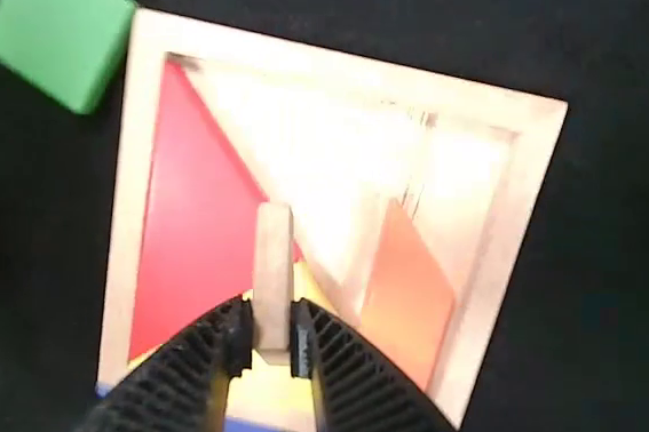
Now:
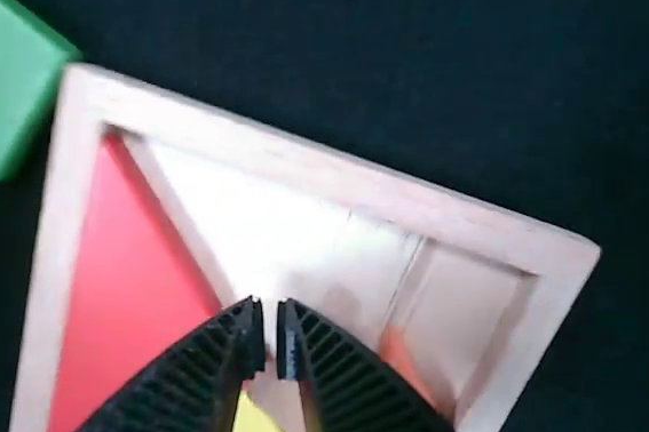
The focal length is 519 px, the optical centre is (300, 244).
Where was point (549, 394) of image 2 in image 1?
[552, 247]
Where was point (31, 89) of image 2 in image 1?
[111, 34]
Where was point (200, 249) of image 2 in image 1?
[247, 154]
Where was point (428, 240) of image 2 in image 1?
[429, 116]
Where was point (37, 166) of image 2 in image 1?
[116, 102]
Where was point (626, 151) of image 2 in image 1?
[577, 23]
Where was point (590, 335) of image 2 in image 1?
[576, 187]
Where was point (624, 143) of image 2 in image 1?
[574, 17]
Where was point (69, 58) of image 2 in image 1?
[137, 9]
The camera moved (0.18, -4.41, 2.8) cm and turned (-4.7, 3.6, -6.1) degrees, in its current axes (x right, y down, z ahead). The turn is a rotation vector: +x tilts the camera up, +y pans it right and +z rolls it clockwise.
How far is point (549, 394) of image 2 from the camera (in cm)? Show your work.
Same point in image 1: (552, 247)
Lens distortion: small
Without the rotation = (552, 247) rotated by (4.7, -3.6, 6.1) degrees = (514, 229)
Parallax in y = 229 - 394 = -165 px
Pixels from centre = 229 - 244 = -15 px
Depth = (focal length * move down - pixels from centre * move ahead) / parallax = (519 * (-4.41) - (-15) * 2.8) / (-165) = (-2288.79 - (-42)) / (-165) = -2246.79 / (-165) = 13.6 cm
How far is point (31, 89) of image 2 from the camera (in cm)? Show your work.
Same point in image 1: (111, 34)
Lens distortion: small
Without the rotation = (111, 34) rotated by (4.7, -3.6, 6.1) degrees = (92, -46)
Parallax in y = -46 - 89 = -135 px
Pixels from centre = -46 - 244 = -290 px
Depth = (focal length * move down - pixels from centre * move ahead) / parallax = (519 * (-4.41) - (-290) * 2.8) / (-135) = (-2288.79 - (-812)) / (-135) = -1476.79 / (-135) = 10.9 cm
